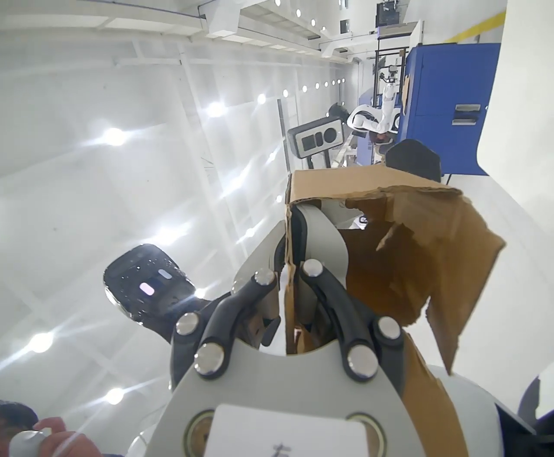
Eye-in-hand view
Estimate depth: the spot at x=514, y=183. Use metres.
I'd say 0.384 m.
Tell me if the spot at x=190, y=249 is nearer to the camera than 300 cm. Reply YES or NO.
NO
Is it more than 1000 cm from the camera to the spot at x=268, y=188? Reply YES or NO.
NO
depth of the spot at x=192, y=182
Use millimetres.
Around 3919 mm.
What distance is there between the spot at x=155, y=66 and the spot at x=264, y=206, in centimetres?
Roughly 360.6 cm.
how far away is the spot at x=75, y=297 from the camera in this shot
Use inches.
Somewhere near 103.1 in.
